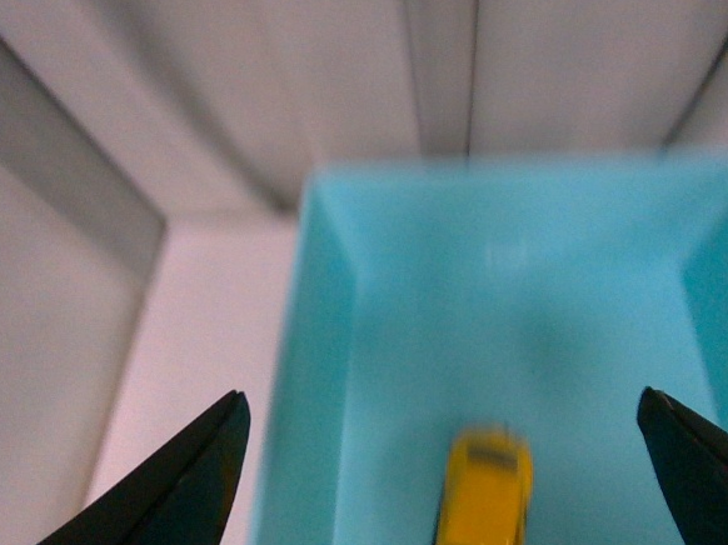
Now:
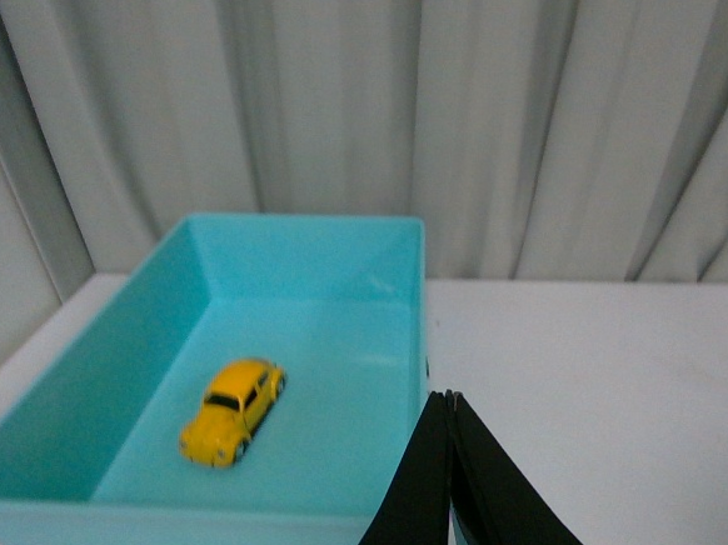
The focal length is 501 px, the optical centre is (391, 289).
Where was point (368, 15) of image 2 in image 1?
out of view
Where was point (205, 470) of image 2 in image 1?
out of view
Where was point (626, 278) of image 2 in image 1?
out of view
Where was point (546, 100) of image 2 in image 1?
out of view
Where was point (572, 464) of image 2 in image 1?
out of view
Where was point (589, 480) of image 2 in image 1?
out of view
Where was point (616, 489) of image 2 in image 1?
out of view
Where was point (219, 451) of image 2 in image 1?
out of view
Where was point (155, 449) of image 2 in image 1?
out of view
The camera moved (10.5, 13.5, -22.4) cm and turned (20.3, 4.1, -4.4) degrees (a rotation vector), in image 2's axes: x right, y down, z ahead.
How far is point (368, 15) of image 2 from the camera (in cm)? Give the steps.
Same point in image 1: out of view, so can't triangulate
Estimated depth ≈ 44.3 cm
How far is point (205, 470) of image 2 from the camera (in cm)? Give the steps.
Same point in image 1: out of view, so can't triangulate
Estimated depth ≈ 38.0 cm
